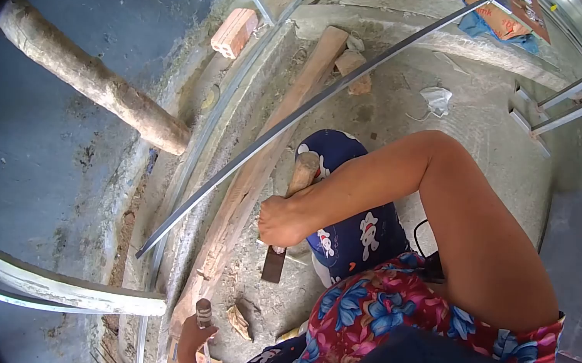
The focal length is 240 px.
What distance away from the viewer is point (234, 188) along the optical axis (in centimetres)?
62.8

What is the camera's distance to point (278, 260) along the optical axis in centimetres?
41.3

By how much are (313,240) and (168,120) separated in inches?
17.39

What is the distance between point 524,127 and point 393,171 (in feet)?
2.977

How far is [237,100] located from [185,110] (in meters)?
0.175

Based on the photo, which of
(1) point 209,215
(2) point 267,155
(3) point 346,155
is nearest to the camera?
(3) point 346,155

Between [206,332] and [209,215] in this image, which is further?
[209,215]

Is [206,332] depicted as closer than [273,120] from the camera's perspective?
Yes

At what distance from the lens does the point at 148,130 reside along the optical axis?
1.609 feet

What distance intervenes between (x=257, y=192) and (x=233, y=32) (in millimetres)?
478

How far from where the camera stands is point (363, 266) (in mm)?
380

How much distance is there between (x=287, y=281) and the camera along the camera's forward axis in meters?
0.658

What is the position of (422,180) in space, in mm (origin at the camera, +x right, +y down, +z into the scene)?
(160, -2, 261)

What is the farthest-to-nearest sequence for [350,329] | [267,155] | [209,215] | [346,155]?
1. [209,215]
2. [267,155]
3. [346,155]
4. [350,329]

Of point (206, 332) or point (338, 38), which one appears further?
point (338, 38)

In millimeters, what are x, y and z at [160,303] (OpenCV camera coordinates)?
(-375, 332, 528)

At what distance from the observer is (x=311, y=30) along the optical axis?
70.1 centimetres

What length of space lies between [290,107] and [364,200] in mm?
433

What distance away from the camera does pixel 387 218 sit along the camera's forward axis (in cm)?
35.9

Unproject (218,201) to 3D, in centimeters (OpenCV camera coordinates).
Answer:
(-23.0, 6.2, 72.3)

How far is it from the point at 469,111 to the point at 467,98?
50 mm

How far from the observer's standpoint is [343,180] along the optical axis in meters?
0.289

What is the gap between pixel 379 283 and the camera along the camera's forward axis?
0.840 feet
